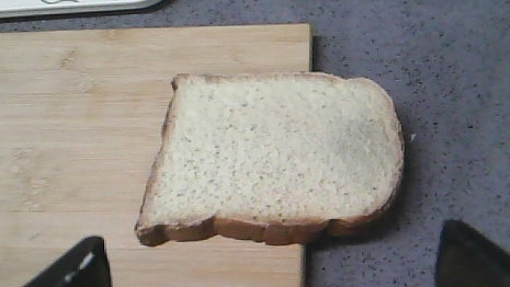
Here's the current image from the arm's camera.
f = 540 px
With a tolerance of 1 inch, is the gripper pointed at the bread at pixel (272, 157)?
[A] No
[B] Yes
A
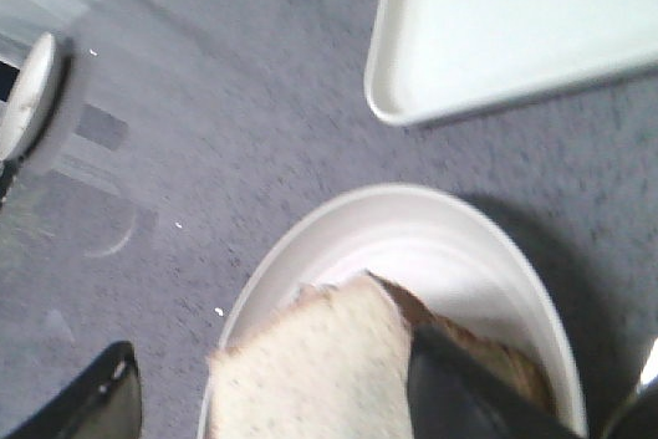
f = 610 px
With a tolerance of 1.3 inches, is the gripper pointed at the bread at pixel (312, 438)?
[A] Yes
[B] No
B
